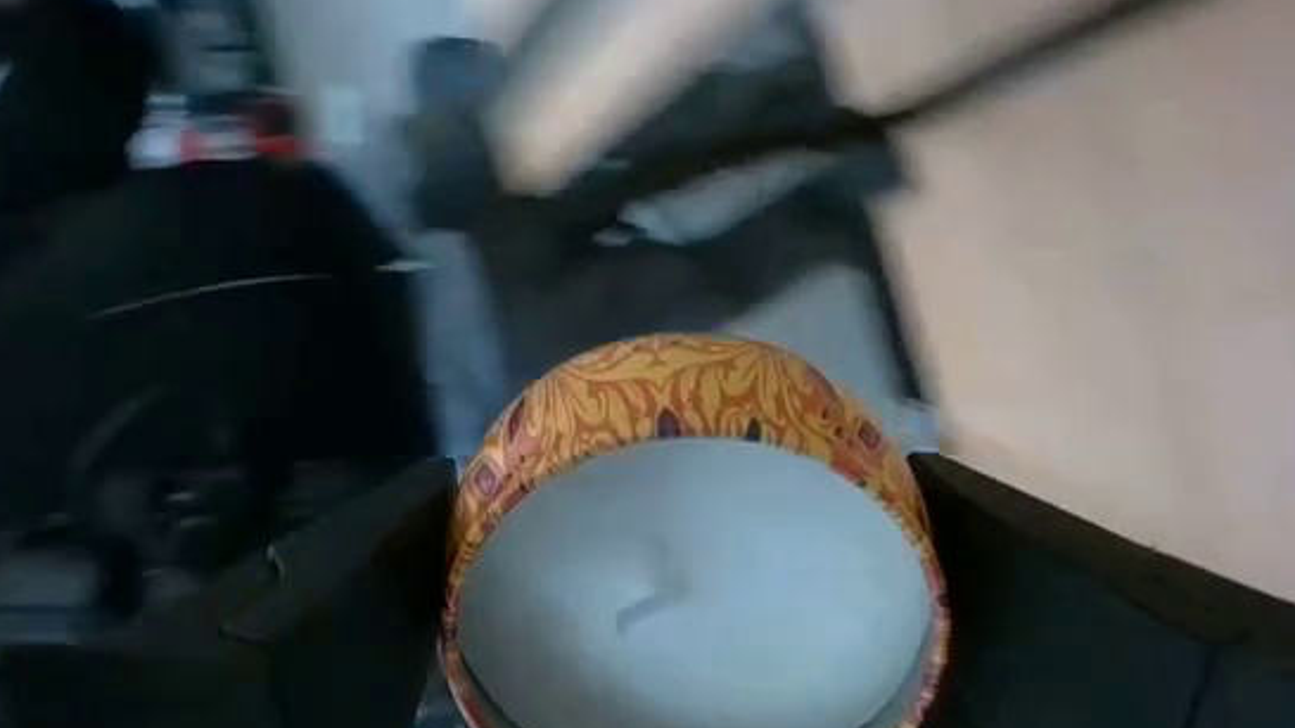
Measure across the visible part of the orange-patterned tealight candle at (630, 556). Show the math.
Real span ~ 5.4 cm
Edge pixels: (449, 556), (935, 556)
Span in the image = 935 - 449 = 486 px
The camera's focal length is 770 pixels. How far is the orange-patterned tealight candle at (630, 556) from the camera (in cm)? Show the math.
Depth = focal length * real span / span in the image = 770 * 5.4 / 486 = 8.6 cm
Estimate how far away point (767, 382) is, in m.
0.09
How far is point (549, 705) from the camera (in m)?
0.10
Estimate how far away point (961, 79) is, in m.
0.26
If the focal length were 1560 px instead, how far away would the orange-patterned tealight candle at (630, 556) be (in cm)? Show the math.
Depth = focal length * real span / span in the image = 1560 * 5.4 / 486 = 17.3 cm
